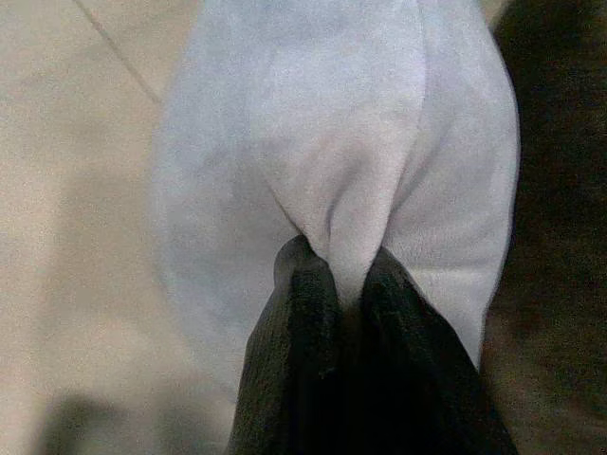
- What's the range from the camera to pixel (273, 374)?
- About 5.9 centimetres.
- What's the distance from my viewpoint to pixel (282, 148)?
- About 9.1 centimetres.
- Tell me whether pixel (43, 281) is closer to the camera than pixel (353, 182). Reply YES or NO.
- NO.
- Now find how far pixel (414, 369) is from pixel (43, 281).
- About 48.9 centimetres.
